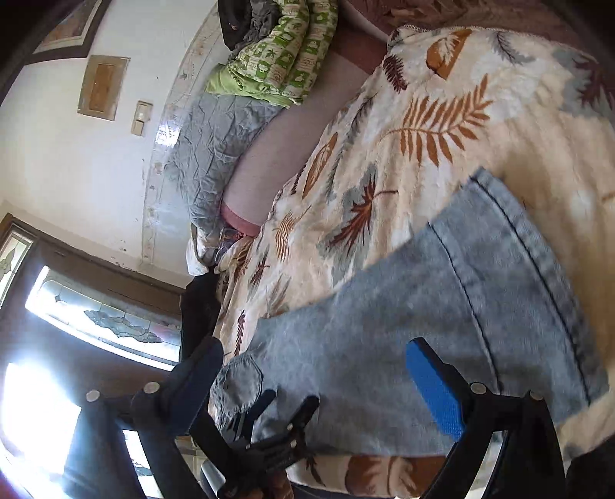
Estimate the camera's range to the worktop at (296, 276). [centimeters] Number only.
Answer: Not visible.
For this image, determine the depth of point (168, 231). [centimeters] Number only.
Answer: 118.4
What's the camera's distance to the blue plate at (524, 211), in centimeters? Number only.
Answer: No blue plate visible.
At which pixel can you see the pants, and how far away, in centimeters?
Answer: (441, 318), 13.6 cm
